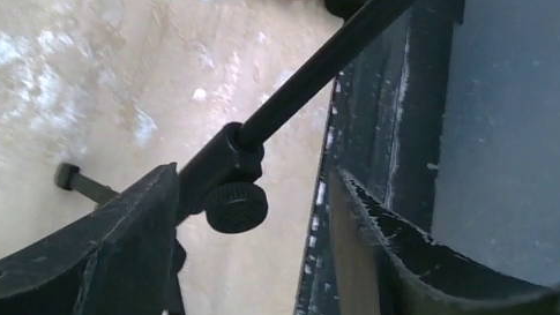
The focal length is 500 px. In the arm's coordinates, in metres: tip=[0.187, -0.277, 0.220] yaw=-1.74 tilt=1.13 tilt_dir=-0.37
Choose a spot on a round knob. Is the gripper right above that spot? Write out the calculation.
Round knob: at (236, 203)
Where the gripper would land: (228, 182)
Gap right in the image ≈ 0.002 m
Gap up in the image ≈ -0.007 m
Image right, in the arm's axes = (cos(yaw), sin(yaw)) = (cos(-1.74), sin(-1.74)) = (-0.168, -0.986)
Image up, in the arm's axes = (-sin(yaw), cos(yaw)) = (0.986, -0.168)
Move = gap right × image right + gap up × image up = 0.002 × (-0.168, -0.986) + (-0.007) × (0.986, -0.168) = (-0.007, -0.001) m
New position = tip + move = (0.187, -0.277) + (-0.007, -0.001) = (0.180, -0.278) m
Length of the move = √((-0.007)² + (-0.001)²) = 0.007 m
Lined up (within 0.02 m)? 0.007 < 0.02, so yes
